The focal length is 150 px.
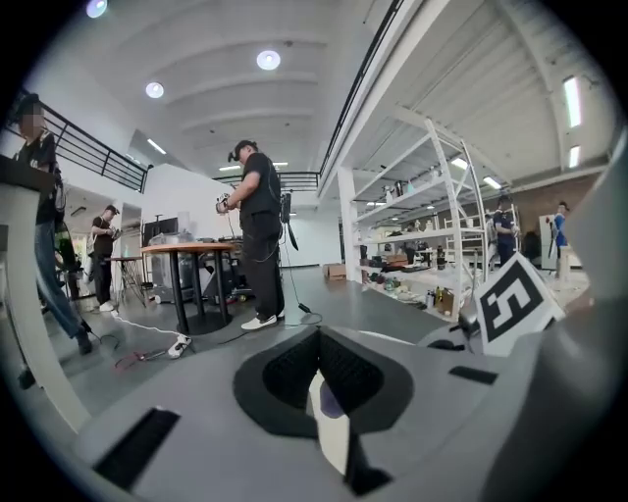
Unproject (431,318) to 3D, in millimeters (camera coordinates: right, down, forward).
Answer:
(970, 548, 1005)

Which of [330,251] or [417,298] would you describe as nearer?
[417,298]

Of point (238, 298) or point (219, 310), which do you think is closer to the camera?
point (219, 310)

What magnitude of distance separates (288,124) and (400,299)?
6.510m

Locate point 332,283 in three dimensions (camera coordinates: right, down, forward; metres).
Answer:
(0.305, 0.574, 2.727)

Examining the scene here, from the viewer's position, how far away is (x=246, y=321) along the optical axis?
4.225 feet

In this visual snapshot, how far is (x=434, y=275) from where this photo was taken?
4.136 ft

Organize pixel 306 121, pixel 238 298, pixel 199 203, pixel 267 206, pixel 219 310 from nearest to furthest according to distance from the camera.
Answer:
pixel 267 206 < pixel 219 310 < pixel 238 298 < pixel 199 203 < pixel 306 121

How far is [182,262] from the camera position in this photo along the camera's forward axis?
1.735m

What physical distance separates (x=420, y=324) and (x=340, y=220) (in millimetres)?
5352

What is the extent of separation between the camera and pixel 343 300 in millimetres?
1780

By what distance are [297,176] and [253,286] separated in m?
5.263

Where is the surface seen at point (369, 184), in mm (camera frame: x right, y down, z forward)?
(776, -995, 1971)

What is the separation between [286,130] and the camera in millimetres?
4842

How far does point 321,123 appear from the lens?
4471mm

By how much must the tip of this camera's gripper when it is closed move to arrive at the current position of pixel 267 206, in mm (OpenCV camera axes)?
(-378, -413, 965)

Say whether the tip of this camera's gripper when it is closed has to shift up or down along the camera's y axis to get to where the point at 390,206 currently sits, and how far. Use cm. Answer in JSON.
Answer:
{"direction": "up", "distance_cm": 62.1}

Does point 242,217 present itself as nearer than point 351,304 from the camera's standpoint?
Yes

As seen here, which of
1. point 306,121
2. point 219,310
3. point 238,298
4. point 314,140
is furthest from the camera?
point 314,140

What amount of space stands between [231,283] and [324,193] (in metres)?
3.528

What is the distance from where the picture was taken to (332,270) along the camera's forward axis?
2943mm

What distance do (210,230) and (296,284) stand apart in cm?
246.8

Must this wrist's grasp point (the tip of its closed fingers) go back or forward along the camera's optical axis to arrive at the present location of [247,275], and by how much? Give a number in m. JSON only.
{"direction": "forward", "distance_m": 1.021}

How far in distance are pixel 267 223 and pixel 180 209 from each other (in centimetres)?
370.1

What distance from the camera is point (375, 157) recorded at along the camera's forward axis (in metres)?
2.727

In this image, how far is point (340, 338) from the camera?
0.310ft

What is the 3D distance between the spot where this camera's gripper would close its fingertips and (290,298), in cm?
199.1
